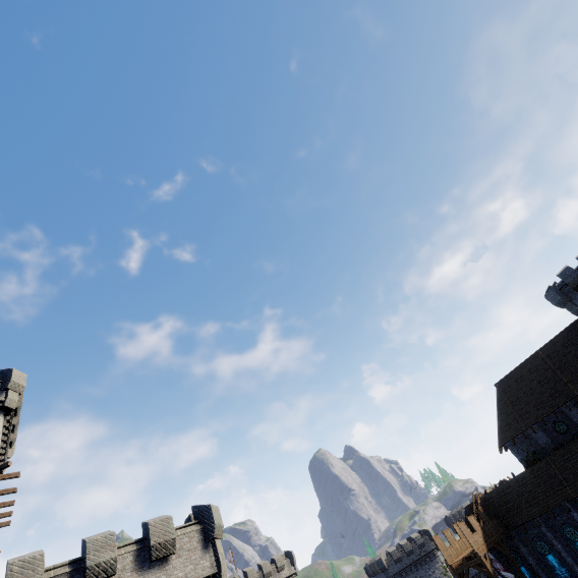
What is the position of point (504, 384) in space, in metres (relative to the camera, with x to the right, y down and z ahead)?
(25.15, 11.32, 37.51)

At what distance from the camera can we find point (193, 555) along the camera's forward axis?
17.8m

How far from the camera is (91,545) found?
1568cm

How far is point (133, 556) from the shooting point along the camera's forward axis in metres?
16.6

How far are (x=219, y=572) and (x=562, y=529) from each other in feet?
98.4

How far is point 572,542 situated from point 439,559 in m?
36.7

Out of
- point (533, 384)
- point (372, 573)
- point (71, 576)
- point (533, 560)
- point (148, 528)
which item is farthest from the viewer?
point (372, 573)

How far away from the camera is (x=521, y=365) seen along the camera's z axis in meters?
36.7

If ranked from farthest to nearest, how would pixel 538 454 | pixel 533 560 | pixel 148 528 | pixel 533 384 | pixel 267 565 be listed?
pixel 267 565
pixel 533 384
pixel 538 454
pixel 533 560
pixel 148 528

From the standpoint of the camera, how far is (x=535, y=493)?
97.1ft

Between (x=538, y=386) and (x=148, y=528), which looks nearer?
(x=148, y=528)

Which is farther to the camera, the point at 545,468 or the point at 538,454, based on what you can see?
the point at 538,454

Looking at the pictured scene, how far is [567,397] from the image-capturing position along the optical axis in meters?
30.8

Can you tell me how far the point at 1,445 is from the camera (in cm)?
2540

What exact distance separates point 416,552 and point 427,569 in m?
2.74

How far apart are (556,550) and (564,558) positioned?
672mm

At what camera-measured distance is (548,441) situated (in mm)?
31370

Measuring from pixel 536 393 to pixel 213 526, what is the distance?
33998 mm

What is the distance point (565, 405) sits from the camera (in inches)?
1207

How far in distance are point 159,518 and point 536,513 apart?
32688mm

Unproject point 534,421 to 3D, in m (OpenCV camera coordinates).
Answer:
(24.87, 13.61, 32.29)

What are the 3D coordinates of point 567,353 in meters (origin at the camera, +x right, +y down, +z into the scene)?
(28.41, 6.78, 32.91)

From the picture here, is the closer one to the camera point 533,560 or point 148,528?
point 148,528
